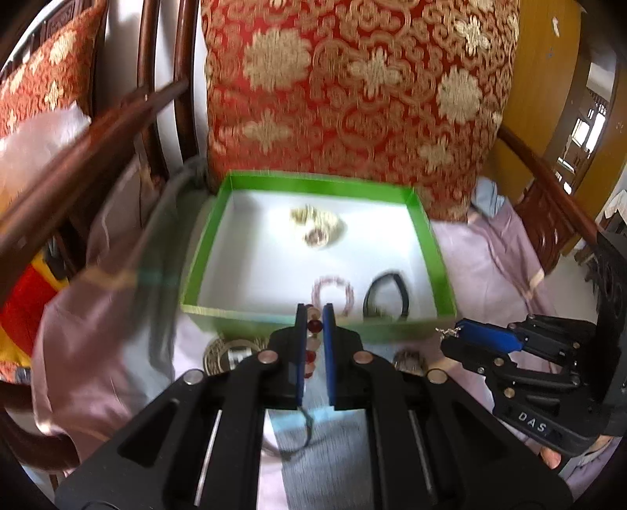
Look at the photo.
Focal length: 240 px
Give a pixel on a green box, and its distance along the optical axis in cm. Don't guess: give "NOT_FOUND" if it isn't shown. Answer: (430, 239), 27.7 cm
